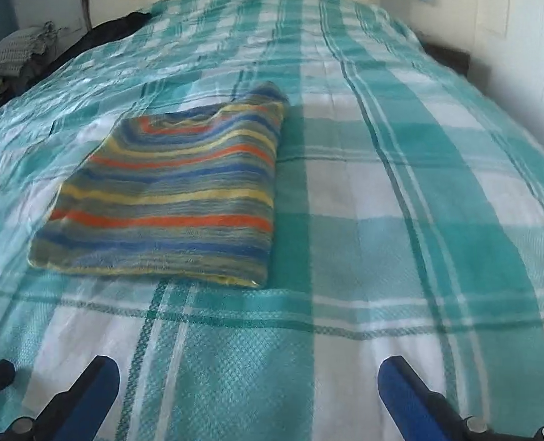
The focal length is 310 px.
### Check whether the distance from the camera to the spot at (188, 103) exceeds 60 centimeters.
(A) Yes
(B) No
B

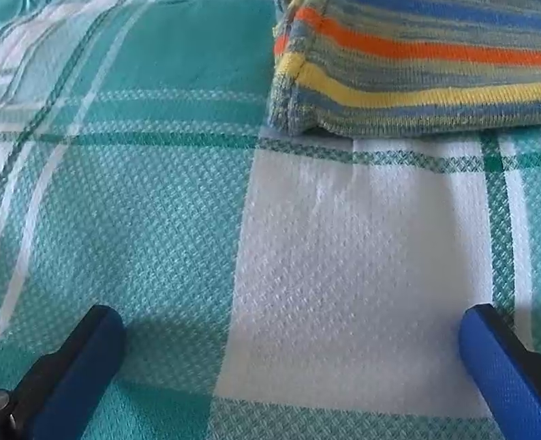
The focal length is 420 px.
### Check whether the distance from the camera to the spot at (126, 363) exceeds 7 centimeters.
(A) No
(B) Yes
B

